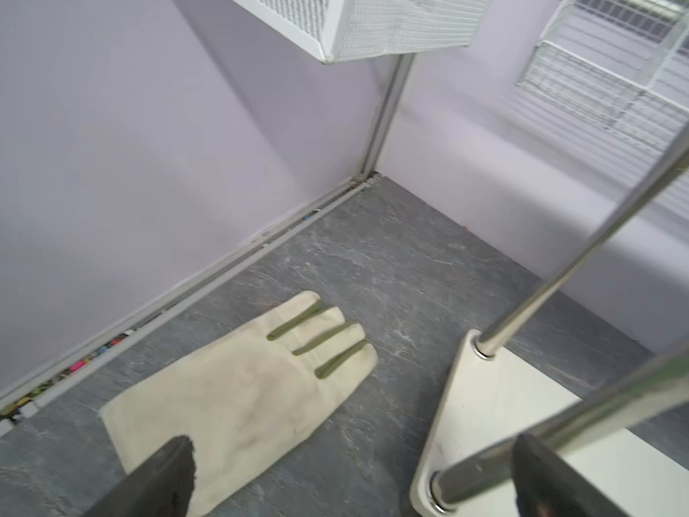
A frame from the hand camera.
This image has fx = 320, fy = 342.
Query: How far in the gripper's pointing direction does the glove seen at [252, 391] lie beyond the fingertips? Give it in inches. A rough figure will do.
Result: roughly 7 in
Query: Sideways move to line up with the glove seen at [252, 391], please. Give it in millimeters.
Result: left: 91 mm
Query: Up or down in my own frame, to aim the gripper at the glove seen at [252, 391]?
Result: down
